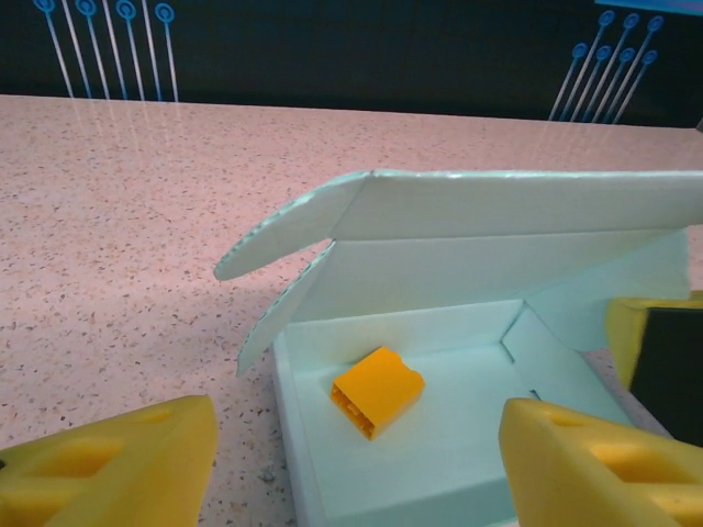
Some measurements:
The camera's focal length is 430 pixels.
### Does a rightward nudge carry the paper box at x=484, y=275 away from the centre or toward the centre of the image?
away from the centre

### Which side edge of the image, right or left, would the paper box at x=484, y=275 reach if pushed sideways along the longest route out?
left

